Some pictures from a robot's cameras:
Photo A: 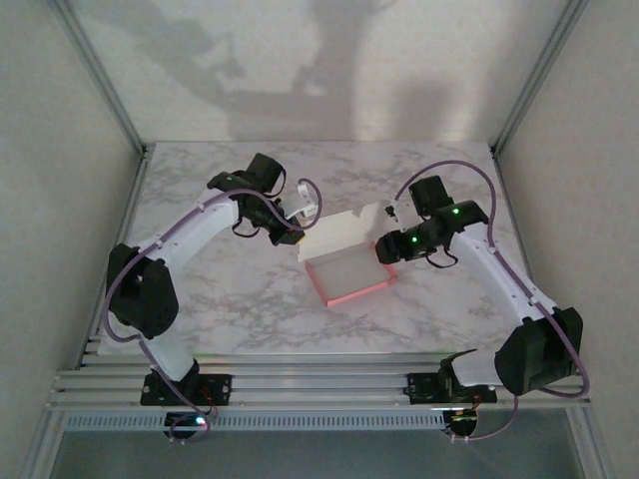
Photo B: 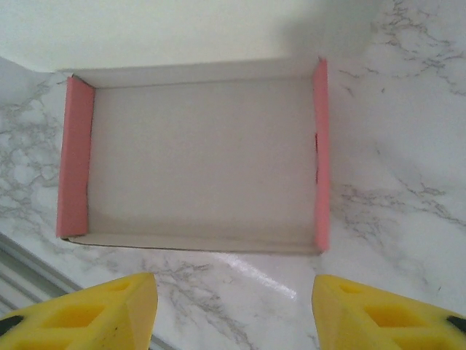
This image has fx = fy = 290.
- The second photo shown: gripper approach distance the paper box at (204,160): 16.6 centimetres.
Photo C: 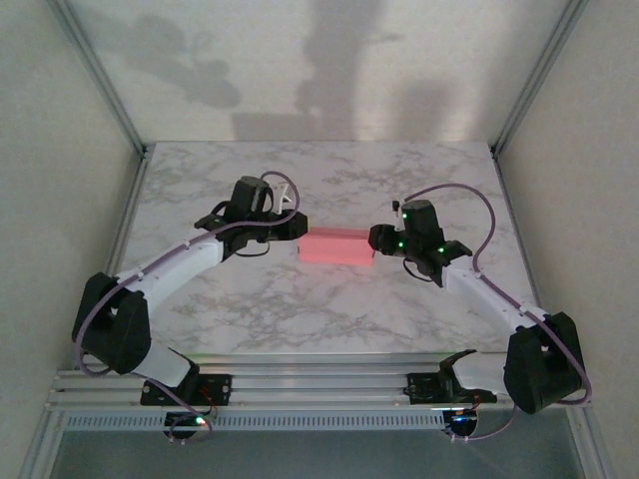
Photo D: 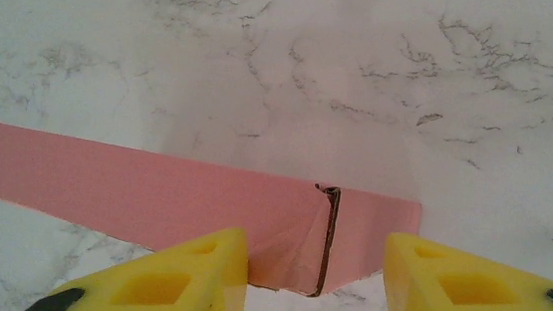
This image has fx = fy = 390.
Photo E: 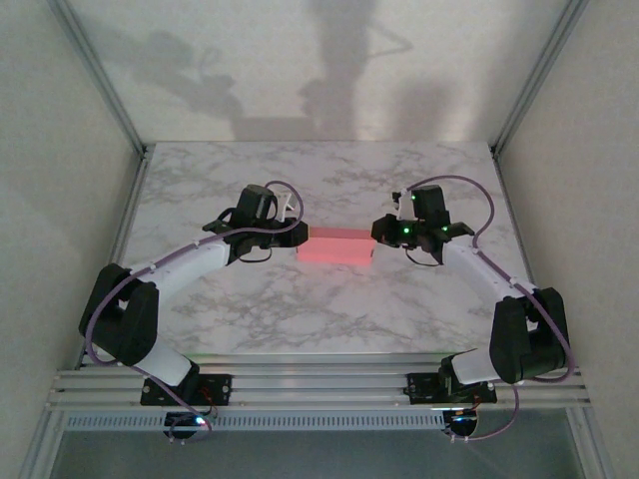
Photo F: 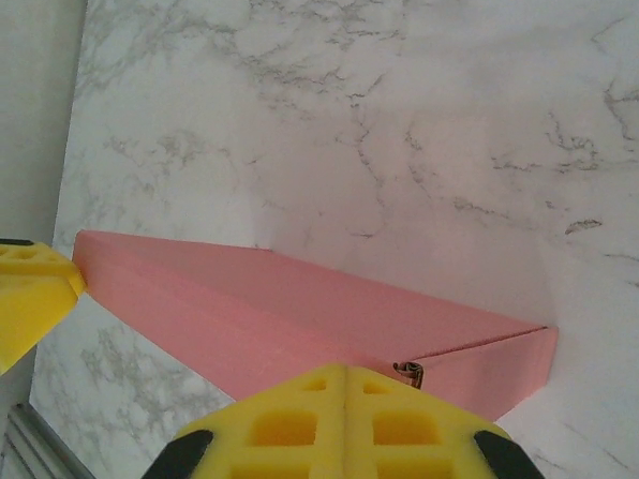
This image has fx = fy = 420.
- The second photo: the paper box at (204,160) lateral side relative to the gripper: Left.
